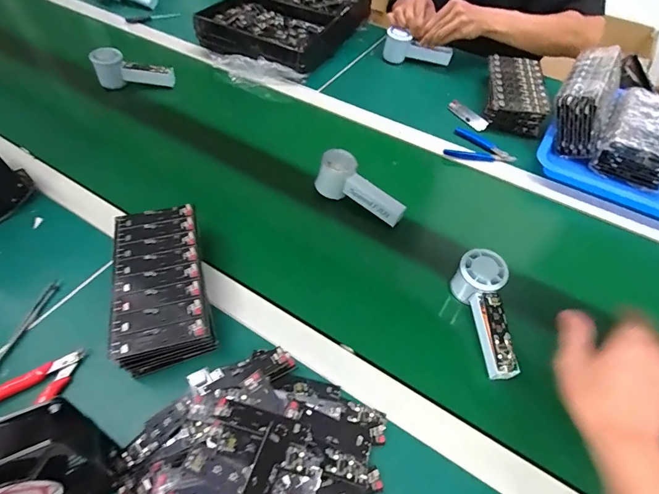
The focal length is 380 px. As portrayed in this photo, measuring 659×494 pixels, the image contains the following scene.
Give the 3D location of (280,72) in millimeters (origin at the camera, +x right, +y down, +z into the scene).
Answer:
(-105, -371, 805)

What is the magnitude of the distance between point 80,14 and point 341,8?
888 millimetres

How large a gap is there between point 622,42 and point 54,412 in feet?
8.07

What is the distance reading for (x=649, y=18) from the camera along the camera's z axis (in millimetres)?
1880

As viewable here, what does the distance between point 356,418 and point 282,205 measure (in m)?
0.35

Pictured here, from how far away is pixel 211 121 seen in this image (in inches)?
40.71

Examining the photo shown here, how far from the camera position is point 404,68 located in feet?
2.92

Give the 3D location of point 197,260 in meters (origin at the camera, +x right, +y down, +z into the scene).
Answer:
(-0.158, 0.017, 0.456)

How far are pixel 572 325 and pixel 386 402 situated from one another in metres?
0.28

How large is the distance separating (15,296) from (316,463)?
44.6 centimetres

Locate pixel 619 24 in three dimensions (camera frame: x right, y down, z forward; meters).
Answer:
(1.377, -1.056, 1.794)

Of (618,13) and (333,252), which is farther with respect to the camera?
(618,13)

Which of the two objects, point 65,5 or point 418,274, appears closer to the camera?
point 418,274

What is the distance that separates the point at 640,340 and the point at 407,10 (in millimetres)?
770

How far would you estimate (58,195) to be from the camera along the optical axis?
0.65 m

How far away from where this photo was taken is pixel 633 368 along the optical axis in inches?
12.83

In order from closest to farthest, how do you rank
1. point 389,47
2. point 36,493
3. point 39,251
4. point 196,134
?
point 36,493 < point 39,251 < point 389,47 < point 196,134

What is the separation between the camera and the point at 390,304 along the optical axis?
0.80 metres

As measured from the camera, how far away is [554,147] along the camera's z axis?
26.92 inches

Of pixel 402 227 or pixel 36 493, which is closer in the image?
pixel 36 493

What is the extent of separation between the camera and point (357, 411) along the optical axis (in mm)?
407

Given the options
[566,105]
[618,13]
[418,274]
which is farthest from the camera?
[618,13]

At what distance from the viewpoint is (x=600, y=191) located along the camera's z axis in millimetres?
643
